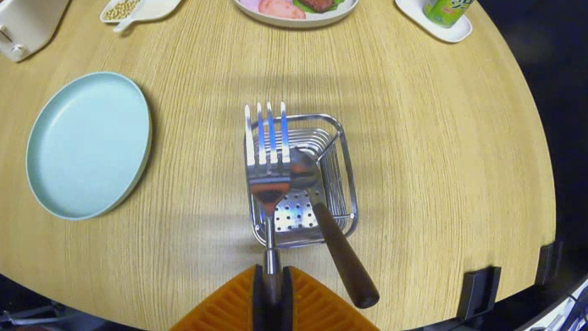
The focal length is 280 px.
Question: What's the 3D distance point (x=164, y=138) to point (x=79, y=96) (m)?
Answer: Approximately 0.163m.

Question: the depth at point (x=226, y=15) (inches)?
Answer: Somewhere near 13.9in.

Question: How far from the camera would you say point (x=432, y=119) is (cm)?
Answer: That's 32.4cm.

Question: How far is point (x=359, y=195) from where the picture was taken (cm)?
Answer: The camera is 29.3cm from point (x=359, y=195).

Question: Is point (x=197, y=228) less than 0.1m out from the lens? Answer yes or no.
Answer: No

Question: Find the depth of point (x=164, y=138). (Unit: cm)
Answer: Its depth is about 29.8cm.

